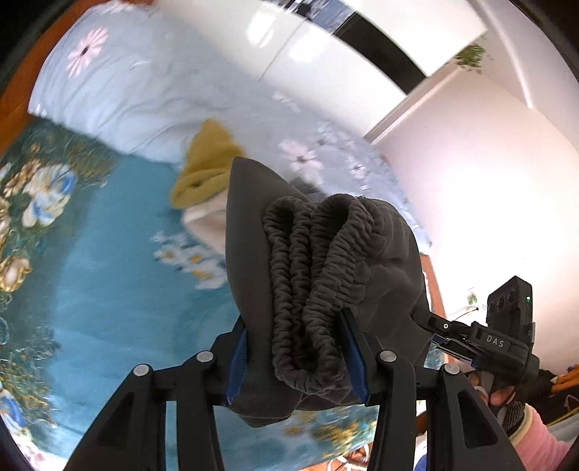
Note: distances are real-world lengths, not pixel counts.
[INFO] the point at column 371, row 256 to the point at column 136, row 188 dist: 56.6 centimetres
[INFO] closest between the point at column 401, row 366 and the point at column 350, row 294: the point at column 401, row 366
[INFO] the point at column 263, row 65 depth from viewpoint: 109.7 centimetres
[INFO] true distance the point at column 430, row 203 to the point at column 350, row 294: 228.0 centimetres
